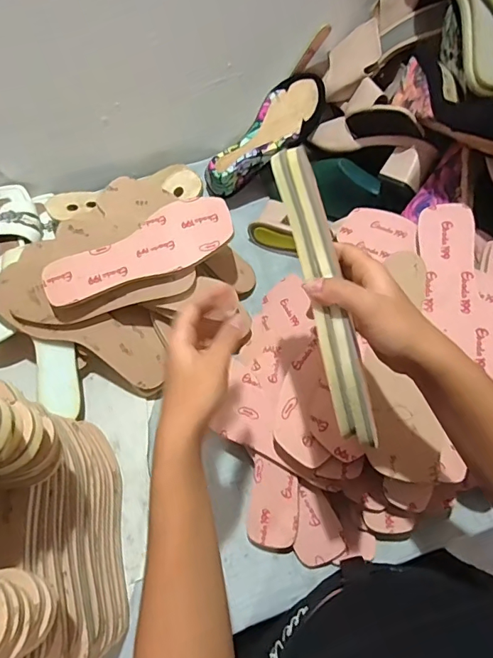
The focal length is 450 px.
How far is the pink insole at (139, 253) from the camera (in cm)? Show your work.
Edges: (49, 300), (229, 210)
Actual size ≈ 25.1 cm
Size in the image = √((229 - 49)² + (300 - 210)²) = 201 px
Distance = focal length × actual size / size in the image = 450 × 25.1 / 201 = 56.2 cm
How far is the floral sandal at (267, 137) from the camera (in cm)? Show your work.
Edges: (320, 78), (217, 197)
Actual size ≈ 24.1 cm
Size in the image = √((320 - 217)² + (197 - 78)²) = 157 px
Distance = focal length × actual size / size in the image = 450 × 24.1 / 157 = 69.1 cm
